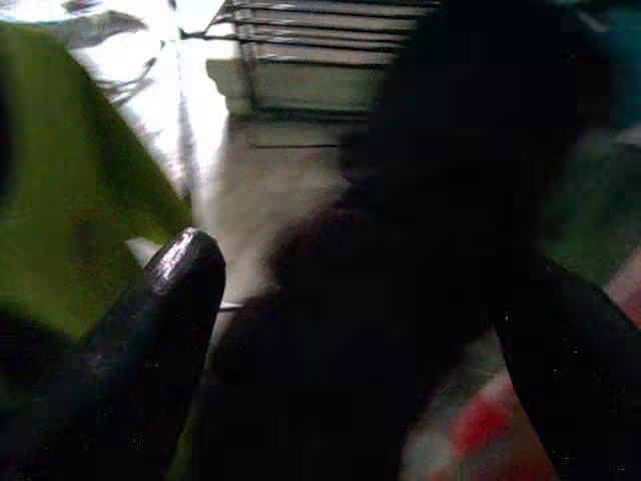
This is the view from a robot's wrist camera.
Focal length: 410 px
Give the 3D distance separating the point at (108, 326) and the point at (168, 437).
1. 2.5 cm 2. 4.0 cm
1
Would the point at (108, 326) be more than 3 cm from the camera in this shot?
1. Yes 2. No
1
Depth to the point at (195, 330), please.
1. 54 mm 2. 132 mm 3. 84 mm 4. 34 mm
3
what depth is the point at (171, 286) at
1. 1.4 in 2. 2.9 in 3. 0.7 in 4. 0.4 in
2
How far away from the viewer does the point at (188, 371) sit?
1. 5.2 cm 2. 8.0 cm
2
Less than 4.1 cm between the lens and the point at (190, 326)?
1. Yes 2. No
2
